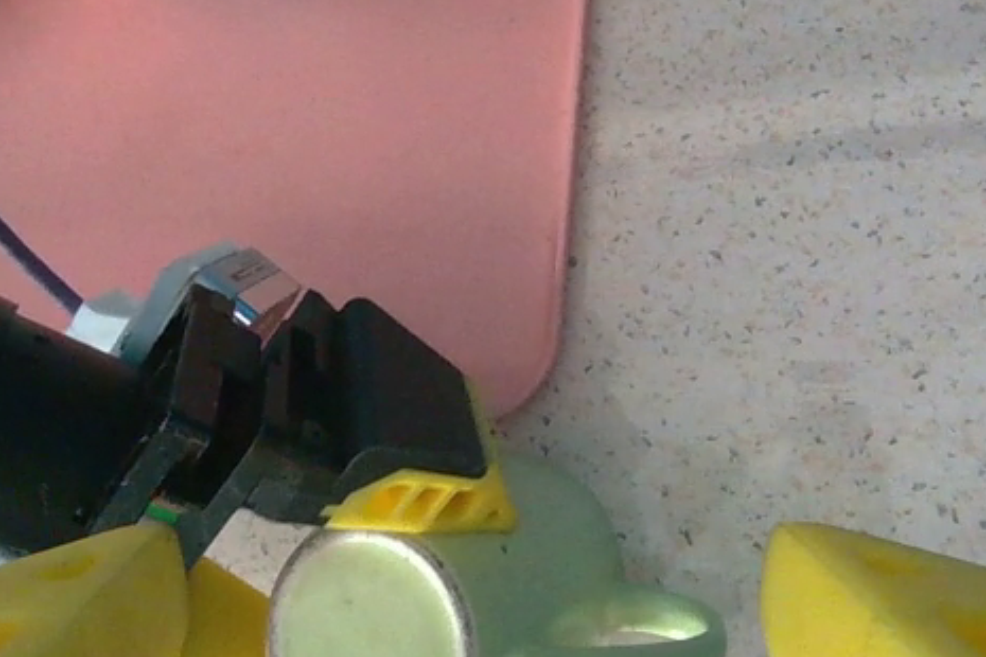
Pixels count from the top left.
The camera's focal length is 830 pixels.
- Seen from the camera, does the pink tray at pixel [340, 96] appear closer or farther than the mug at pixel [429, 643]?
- Farther.
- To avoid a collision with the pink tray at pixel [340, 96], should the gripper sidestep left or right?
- Right.
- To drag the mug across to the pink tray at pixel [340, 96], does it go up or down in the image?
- Up.
